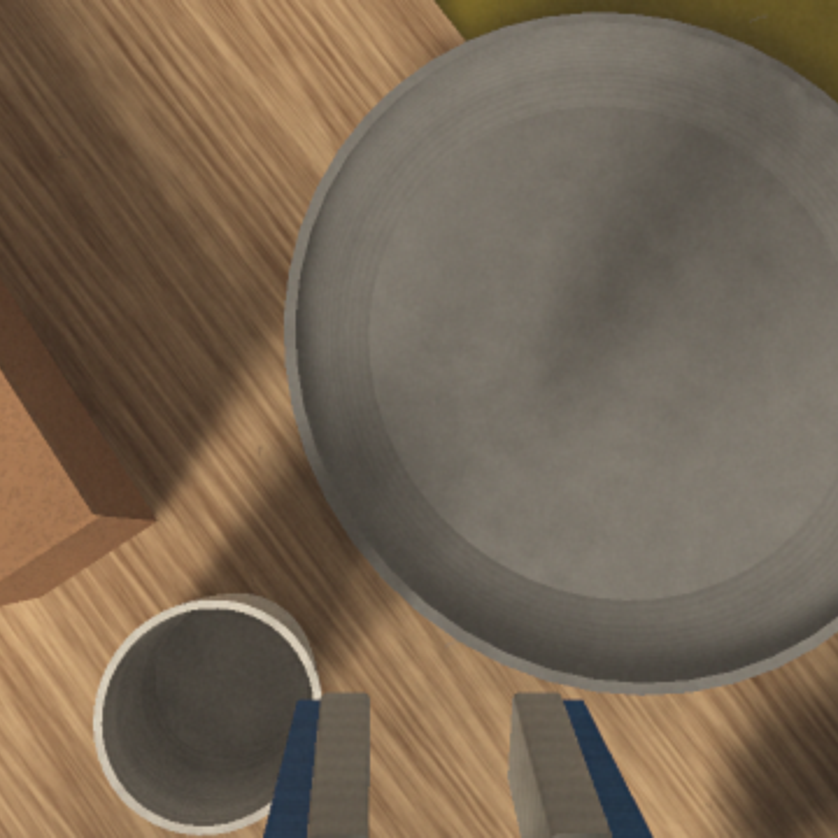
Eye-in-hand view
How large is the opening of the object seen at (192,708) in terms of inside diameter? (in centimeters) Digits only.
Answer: 4
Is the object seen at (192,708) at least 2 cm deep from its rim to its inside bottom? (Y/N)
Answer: Y.
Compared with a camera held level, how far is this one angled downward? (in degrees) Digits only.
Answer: 79
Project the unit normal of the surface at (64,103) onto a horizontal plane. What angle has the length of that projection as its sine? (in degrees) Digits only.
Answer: 0
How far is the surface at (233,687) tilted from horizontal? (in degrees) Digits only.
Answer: 0
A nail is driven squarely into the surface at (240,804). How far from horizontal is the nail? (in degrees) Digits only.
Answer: 2
